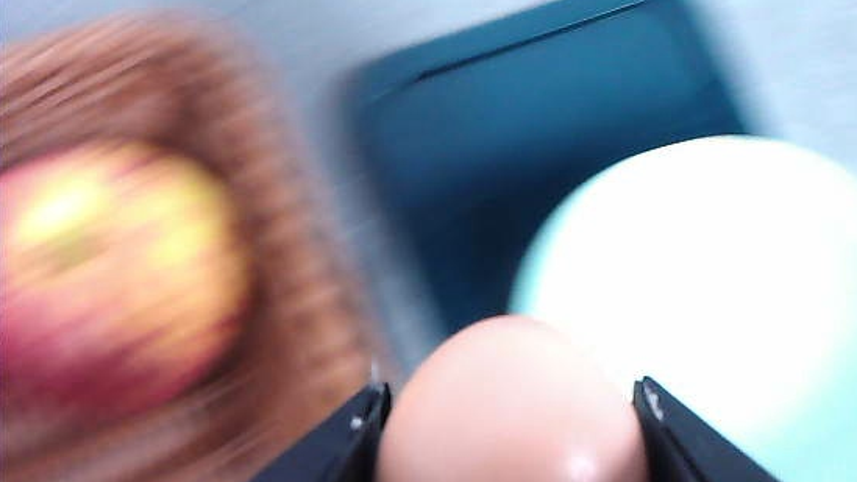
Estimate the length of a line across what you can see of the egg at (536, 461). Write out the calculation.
Real size ≈ 3.9 cm
Edges: (378, 461), (645, 461)
Size in the image = 645 - 378 = 267 px
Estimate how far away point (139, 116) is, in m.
0.22
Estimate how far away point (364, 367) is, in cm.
20.2
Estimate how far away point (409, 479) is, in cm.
9.8
